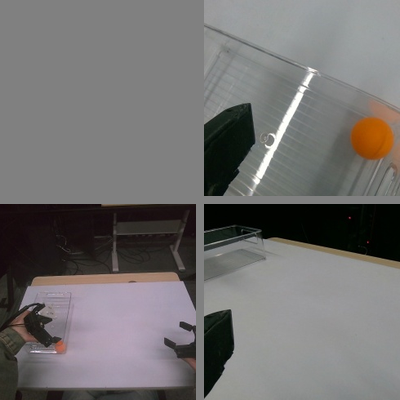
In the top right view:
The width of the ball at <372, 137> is 3.9 centimeters.
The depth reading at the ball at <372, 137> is 15.7 centimeters.
